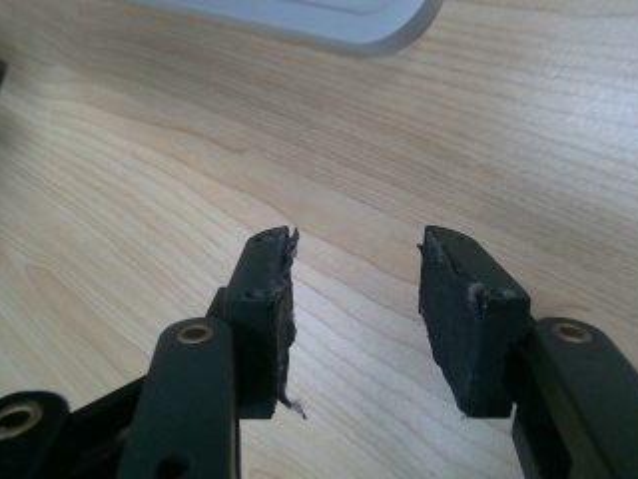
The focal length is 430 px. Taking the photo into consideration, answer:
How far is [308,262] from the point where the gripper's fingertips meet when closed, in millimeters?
59

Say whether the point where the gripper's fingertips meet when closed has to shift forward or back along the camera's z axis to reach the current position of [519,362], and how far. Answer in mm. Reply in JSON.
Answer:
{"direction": "back", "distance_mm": 41}

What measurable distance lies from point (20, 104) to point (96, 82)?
8.3 centimetres

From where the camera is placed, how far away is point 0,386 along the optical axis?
1.021 feet

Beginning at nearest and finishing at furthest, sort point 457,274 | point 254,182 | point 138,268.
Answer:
1. point 457,274
2. point 254,182
3. point 138,268

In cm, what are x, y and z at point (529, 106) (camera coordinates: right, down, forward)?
(6.3, -3.9, 12.8)

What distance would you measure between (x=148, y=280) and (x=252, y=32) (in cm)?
12.8

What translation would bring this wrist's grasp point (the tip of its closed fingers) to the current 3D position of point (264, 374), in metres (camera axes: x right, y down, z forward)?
(-0.019, 0.018, -0.035)

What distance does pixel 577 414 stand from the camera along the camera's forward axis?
0.05m

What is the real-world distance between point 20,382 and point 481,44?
340 mm

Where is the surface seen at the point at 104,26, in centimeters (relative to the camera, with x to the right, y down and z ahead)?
(-11.4, -11.3, 22.9)

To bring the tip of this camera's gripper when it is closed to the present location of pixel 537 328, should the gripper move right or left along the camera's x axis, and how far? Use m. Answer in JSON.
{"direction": "right", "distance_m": 0.026}

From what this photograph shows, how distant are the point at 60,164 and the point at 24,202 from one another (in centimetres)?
4.9

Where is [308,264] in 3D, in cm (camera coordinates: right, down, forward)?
(-0.4, 1.0, 17.0)

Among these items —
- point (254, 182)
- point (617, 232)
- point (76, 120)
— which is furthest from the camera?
point (76, 120)

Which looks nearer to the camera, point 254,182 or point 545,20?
point 545,20

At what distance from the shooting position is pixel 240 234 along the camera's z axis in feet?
0.61

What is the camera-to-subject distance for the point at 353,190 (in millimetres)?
159

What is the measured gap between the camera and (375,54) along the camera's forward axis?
15.1 centimetres

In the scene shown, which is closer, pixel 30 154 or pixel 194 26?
pixel 194 26

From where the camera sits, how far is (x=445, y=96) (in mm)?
140

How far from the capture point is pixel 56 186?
0.26 m

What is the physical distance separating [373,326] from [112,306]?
0.509ft

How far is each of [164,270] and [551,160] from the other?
172 millimetres

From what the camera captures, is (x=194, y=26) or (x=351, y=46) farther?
(x=194, y=26)

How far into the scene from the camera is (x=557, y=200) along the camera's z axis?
0.12m

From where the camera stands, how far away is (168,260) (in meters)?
0.21
